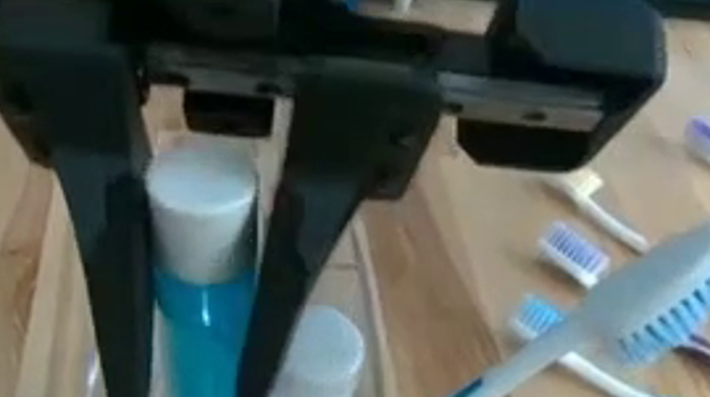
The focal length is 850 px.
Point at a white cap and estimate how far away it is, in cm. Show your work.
Position in the image: (203, 219)
Edge pixels: (202, 143), (202, 282)
Span in the image = 282 − 143 = 139 px
Physical span ≈ 2.8 cm
Distance from the camera = focal length × physical span / span in the image = 850 × 2.8 / 139 = 17.1 cm
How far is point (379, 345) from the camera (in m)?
0.326
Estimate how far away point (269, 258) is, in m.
0.171
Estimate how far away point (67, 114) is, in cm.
15.7
